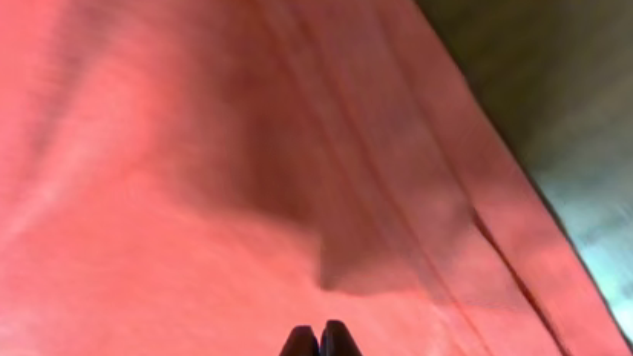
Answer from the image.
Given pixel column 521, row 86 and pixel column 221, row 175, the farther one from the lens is pixel column 221, row 175.
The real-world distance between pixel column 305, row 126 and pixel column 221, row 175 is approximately 2.2 cm.
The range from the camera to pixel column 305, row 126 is 10.2 cm.
